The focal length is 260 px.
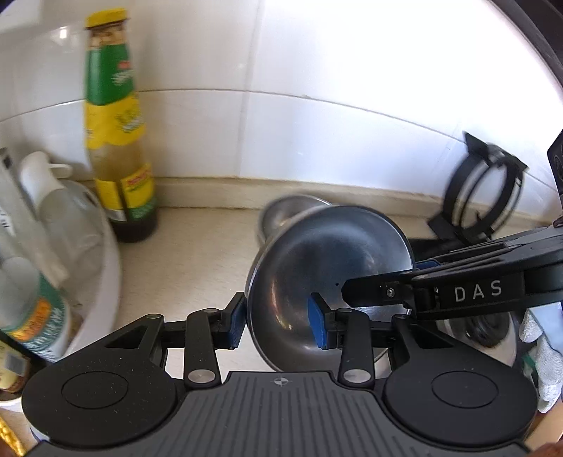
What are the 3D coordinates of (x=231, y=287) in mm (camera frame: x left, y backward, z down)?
(53, -274, 55)

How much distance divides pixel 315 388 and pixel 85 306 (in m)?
0.237

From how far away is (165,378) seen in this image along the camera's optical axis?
0.185 ft

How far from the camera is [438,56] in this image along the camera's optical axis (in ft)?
0.743

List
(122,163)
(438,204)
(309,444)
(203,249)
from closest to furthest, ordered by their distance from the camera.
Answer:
(309,444) < (122,163) < (203,249) < (438,204)

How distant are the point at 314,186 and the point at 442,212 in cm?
23.3

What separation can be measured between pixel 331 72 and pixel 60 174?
0.350 metres

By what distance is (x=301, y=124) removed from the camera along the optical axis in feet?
0.953

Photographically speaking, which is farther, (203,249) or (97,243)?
(203,249)

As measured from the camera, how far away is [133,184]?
0.748 feet

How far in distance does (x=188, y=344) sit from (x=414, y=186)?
1.356 feet

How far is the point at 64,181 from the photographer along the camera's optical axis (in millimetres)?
248

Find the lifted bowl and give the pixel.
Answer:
(327,271)

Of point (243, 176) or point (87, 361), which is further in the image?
point (243, 176)

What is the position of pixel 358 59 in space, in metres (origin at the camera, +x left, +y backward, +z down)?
(-0.085, -0.235, -0.195)

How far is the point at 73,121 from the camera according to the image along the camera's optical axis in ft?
0.714

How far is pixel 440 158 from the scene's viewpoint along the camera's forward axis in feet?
1.142

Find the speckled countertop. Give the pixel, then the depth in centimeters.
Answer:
(197, 253), 29.3 centimeters

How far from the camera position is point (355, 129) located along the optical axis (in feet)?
0.994
